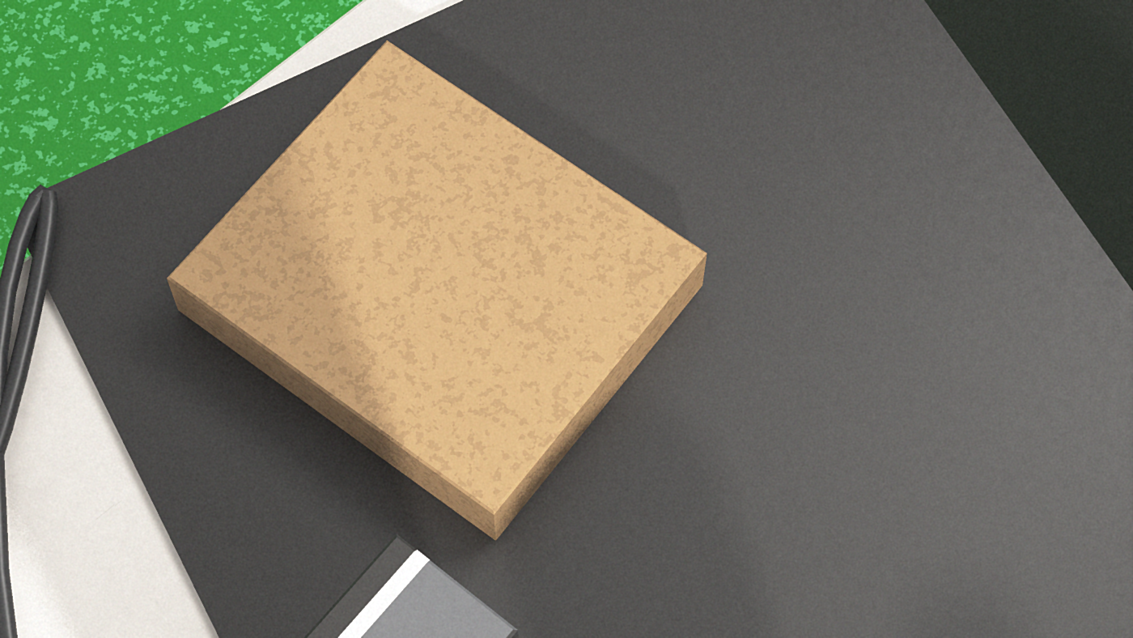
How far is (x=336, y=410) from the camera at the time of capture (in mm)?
714

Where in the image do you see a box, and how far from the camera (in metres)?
(439,286), 0.720 metres

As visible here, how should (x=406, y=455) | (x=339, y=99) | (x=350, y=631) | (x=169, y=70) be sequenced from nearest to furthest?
(x=350, y=631) → (x=406, y=455) → (x=339, y=99) → (x=169, y=70)

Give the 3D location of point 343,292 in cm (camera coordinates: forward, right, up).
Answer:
(71.9, -7.2, 0.9)

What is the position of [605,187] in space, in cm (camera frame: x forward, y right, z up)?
(73.6, 1.3, 4.4)

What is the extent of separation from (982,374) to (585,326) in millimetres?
135

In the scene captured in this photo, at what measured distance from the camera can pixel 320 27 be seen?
5.184 feet

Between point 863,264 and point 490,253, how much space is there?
0.129 metres

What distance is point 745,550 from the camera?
710mm

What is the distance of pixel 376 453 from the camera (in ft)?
2.370

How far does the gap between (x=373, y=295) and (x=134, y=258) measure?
3.61 inches

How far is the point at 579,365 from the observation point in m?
0.709

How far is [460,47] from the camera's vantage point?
0.789m

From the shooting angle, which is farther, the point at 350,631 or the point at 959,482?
the point at 959,482

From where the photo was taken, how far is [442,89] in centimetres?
75.2

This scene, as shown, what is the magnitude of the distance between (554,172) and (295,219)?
87 mm

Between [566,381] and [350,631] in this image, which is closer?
[350,631]

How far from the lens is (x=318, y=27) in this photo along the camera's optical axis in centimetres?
158.0
